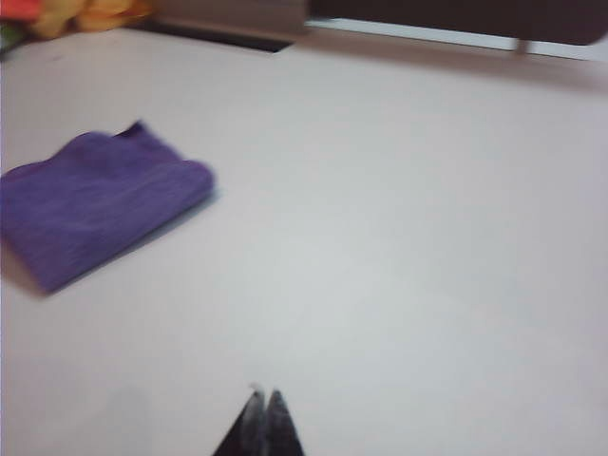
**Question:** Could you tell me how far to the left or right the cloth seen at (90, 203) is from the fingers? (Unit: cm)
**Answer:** left by 17.2

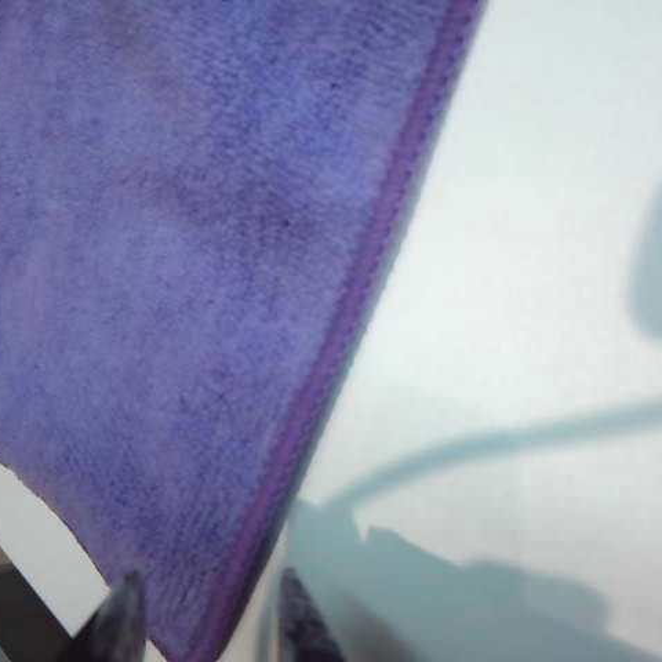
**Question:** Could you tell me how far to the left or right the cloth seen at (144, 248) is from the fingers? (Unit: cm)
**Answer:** left by 2.4

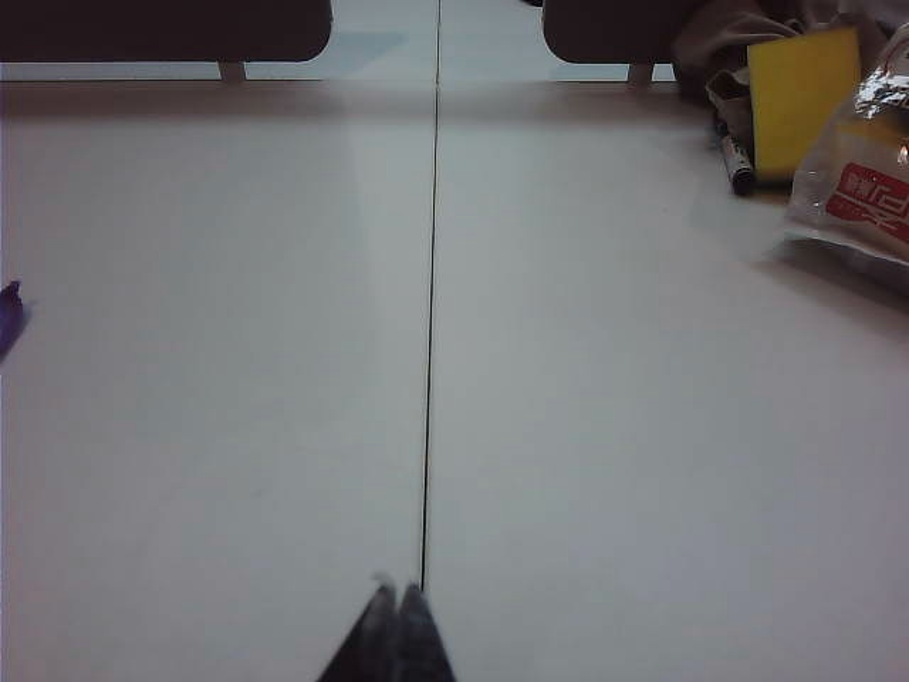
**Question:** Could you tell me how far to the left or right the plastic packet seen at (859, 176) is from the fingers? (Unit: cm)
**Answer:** right by 21.3

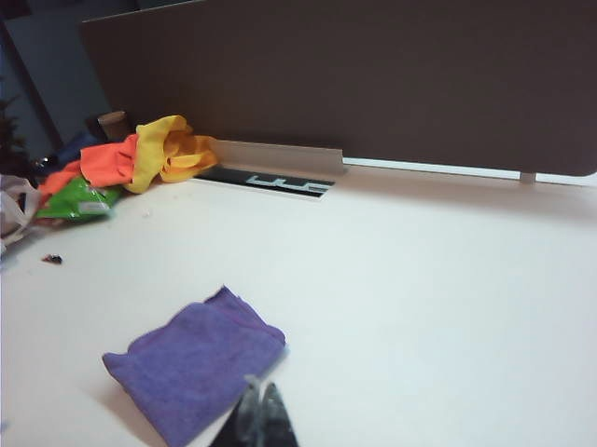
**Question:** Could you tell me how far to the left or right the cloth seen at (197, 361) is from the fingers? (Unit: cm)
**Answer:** left by 11.5

